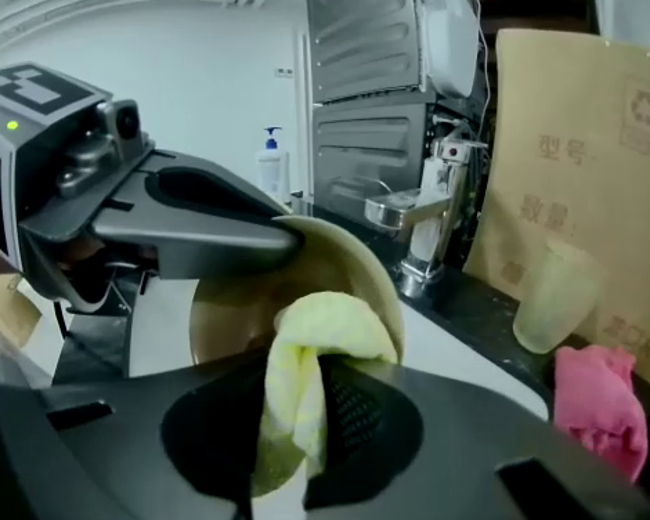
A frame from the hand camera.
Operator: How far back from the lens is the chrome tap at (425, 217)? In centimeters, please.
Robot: 18.5 cm
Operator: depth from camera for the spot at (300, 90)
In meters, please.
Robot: 1.847 m
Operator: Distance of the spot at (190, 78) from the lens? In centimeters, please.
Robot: 120.9 cm
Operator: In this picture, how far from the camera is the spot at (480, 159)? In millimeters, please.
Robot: 678 mm
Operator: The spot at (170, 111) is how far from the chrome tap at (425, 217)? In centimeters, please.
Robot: 217.2 cm
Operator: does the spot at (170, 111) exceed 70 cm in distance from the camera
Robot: yes
